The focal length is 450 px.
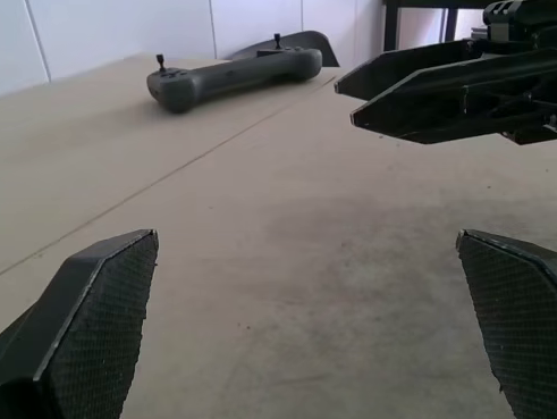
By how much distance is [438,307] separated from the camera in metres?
0.203

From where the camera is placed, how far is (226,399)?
0.165 metres

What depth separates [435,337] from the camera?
187 mm

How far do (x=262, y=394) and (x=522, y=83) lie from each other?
14.5 centimetres

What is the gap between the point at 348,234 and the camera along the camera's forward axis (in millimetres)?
252

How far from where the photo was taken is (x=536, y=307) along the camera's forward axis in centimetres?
7.5

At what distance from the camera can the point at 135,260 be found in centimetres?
9.0

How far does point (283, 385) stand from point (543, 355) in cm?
11.4

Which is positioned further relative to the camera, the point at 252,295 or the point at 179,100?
the point at 179,100

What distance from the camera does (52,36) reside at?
1.986 ft

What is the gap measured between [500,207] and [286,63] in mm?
330

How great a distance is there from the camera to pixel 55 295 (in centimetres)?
6.8

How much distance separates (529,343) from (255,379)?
0.116m

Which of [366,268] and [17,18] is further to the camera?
[17,18]

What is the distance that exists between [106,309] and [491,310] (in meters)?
0.074

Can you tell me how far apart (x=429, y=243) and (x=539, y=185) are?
0.345 feet

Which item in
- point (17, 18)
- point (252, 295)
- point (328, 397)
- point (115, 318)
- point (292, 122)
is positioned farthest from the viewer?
point (17, 18)

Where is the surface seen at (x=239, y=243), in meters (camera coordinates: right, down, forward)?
(-0.021, 0.019, 0.249)

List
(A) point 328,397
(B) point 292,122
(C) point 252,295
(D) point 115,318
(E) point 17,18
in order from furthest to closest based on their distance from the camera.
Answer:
(E) point 17,18 > (B) point 292,122 > (C) point 252,295 > (A) point 328,397 > (D) point 115,318

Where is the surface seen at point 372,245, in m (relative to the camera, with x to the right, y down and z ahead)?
(0.051, 0.020, 0.242)

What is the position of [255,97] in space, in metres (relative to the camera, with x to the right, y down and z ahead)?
(-0.026, -0.127, 0.503)

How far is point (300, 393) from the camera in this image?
0.545 ft

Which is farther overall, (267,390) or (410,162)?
(410,162)
